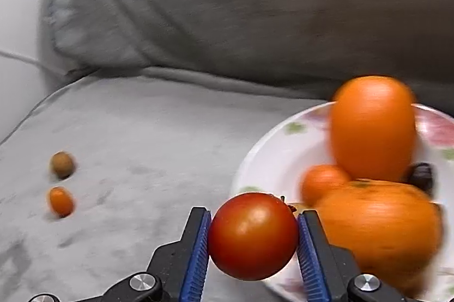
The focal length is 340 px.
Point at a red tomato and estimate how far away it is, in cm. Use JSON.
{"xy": [254, 231], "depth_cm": 10.7}
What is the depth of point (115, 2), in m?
0.395
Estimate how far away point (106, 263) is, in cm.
22.5
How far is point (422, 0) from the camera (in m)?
0.215
